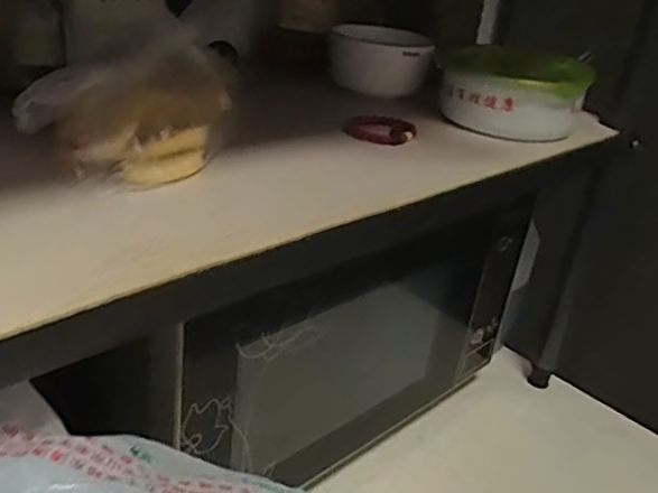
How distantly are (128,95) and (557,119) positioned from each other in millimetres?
378

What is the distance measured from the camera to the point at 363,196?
46.7 centimetres

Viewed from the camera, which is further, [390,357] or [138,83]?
[390,357]

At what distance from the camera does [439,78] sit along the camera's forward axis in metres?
0.66

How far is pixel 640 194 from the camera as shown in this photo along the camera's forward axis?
76.1cm

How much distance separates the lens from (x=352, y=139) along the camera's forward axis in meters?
0.57

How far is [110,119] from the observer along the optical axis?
1.427 ft

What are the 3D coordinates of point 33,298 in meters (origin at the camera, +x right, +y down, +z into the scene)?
(-0.138, 0.024, 0.318)

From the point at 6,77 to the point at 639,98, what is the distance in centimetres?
55.1

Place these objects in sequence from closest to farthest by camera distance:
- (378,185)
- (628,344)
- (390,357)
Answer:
(378,185)
(390,357)
(628,344)

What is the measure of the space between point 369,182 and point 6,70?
32.4cm

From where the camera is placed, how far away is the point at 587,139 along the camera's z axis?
651mm

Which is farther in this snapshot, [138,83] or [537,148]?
[537,148]

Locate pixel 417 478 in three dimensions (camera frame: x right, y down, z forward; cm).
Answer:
(9.2, 24.2, 71.0)

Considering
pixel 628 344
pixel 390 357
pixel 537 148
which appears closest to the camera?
pixel 537 148

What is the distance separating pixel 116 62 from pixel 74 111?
1.69 inches

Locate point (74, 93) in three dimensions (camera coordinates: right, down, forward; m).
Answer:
(-0.163, -0.098, 0.438)

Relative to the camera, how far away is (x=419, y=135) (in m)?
0.60

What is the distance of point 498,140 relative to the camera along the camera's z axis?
23.83 inches

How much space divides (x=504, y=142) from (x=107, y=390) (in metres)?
0.39

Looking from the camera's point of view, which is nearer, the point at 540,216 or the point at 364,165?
the point at 364,165

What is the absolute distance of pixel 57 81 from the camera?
1.456 feet

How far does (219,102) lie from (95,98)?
10.0cm
